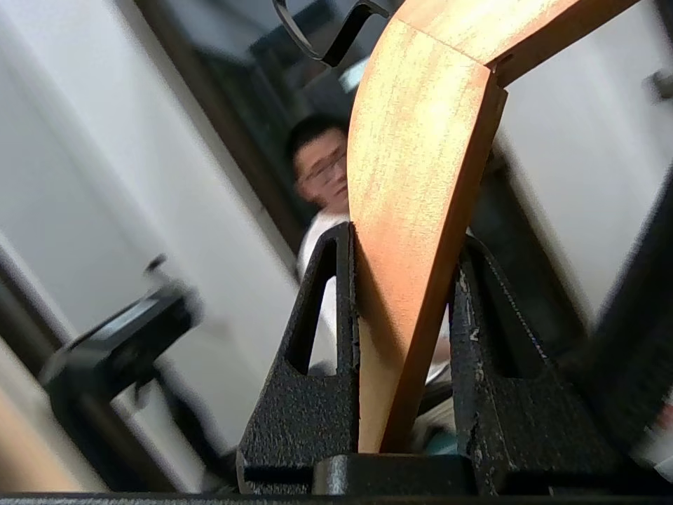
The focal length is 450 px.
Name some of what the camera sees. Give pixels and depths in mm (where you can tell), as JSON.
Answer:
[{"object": "person", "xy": [324, 176], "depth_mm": 1139}, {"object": "hanger", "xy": [422, 176]}]

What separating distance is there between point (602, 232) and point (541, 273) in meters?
0.22

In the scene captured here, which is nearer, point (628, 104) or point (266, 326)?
point (628, 104)

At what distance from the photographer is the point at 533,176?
4.274 feet

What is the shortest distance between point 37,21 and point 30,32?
0.125ft

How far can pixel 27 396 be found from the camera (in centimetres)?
119.9

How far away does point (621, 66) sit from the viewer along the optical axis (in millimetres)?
1202

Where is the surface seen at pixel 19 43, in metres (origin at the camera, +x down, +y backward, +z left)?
(-0.588, -1.316, 0.890)

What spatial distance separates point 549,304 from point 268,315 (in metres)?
0.95

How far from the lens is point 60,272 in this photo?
3.638 ft

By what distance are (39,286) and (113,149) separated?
21.13 inches

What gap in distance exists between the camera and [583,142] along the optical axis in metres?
1.26

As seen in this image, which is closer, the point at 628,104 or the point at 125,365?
the point at 125,365

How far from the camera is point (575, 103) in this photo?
48.50 inches

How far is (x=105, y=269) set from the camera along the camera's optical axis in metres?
1.23

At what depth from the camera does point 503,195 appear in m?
1.39

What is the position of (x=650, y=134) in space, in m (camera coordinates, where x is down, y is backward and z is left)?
(-0.337, -1.237, -0.897)

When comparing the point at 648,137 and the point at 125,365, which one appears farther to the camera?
the point at 648,137
